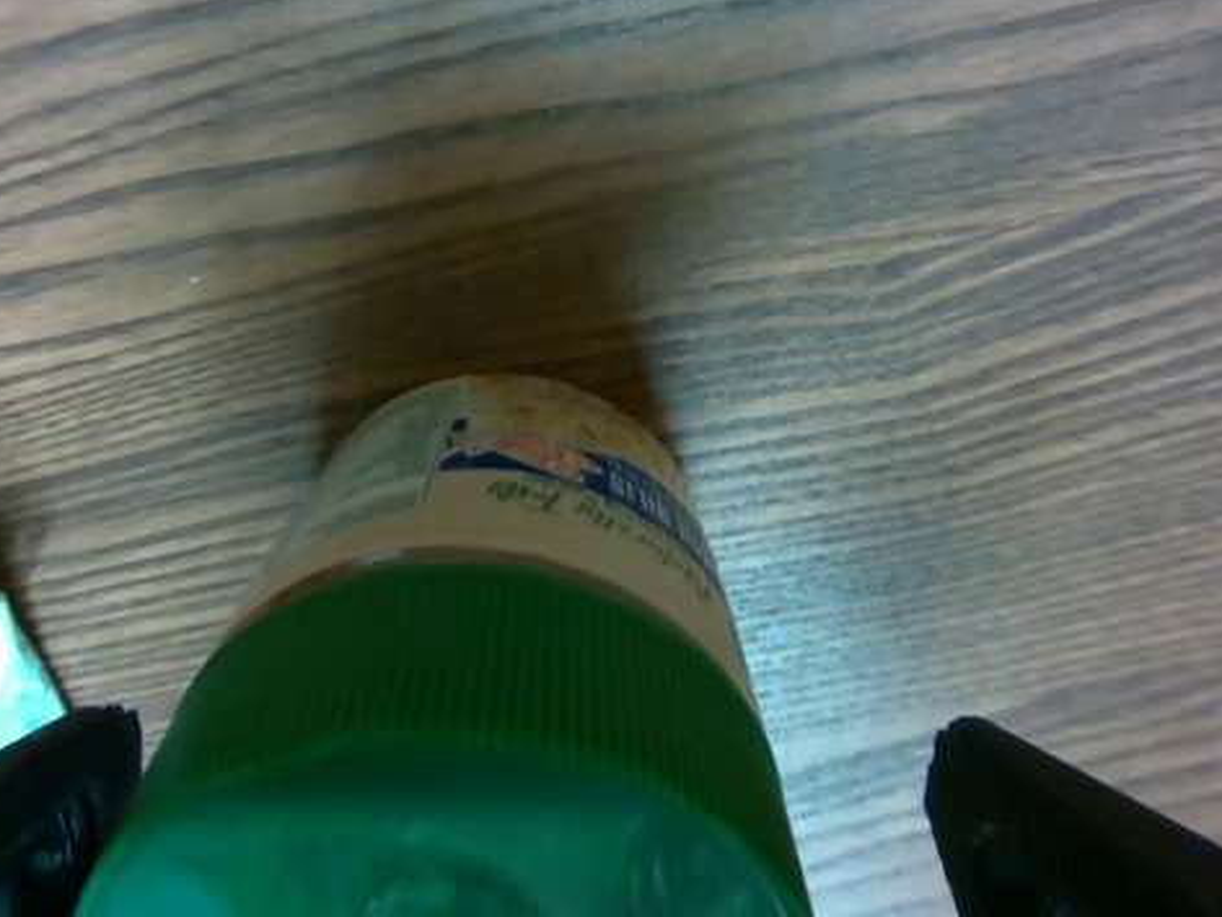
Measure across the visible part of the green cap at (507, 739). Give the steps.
Actual span: about 5.6 cm
Endpoints: (166, 739), (765, 739)
Apparent span = 765 - 166 = 599 px
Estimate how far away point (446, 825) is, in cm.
6.3
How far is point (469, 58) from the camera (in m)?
0.120
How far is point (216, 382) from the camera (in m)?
0.140
